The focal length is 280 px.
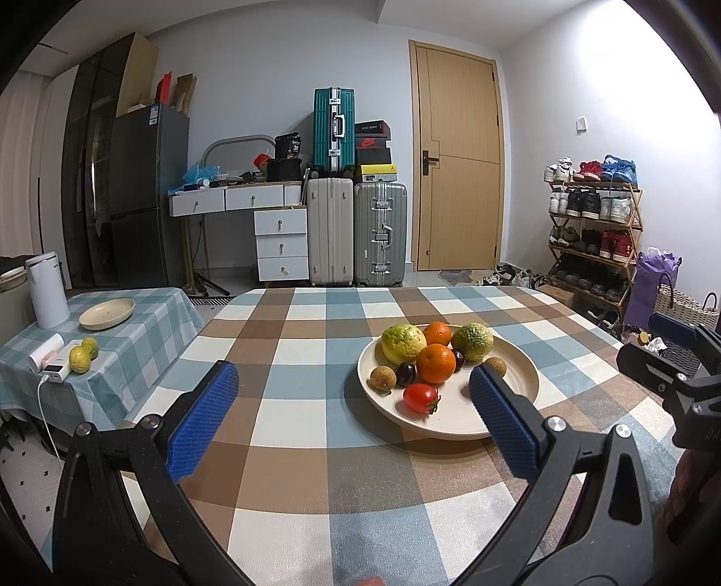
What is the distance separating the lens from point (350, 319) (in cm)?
44.6

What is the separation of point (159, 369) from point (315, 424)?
638 mm

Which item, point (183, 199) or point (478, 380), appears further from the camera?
point (183, 199)

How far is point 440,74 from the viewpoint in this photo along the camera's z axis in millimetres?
1908

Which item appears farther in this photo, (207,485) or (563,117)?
(563,117)

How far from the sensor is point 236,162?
75.81 inches

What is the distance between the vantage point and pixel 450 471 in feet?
0.552

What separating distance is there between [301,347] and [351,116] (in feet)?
5.671

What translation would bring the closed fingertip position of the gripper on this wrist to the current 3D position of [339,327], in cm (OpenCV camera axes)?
(-2.2, 3.4, 28.8)

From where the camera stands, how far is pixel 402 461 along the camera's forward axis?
0.602ft

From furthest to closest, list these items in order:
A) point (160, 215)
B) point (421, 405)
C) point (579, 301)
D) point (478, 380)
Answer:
point (160, 215) > point (579, 301) > point (421, 405) > point (478, 380)

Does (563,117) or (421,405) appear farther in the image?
(563,117)

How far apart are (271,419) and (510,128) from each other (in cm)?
294.1

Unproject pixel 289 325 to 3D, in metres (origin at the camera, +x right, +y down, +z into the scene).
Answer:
(-0.099, 0.068, 0.422)

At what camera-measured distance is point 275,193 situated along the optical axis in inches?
65.47

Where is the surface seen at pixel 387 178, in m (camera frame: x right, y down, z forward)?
(0.232, -0.715, 1.814)

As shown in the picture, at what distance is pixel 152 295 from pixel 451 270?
2.338m

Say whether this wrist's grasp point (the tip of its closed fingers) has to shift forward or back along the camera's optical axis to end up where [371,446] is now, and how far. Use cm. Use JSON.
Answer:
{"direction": "forward", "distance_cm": 7.1}

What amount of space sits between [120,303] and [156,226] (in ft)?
3.962

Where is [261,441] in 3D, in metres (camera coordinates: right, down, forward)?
(-0.079, 0.137, 0.200)

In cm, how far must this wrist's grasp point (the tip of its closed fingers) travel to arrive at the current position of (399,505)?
12.4

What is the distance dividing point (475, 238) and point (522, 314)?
2184mm

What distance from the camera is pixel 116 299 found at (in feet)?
2.363

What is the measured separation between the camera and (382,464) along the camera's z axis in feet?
0.597

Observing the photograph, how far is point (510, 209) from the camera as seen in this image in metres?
2.315

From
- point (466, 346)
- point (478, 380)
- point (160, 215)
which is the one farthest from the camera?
point (160, 215)

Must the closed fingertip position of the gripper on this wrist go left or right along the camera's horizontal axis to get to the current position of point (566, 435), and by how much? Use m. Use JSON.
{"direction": "right", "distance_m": 0.062}
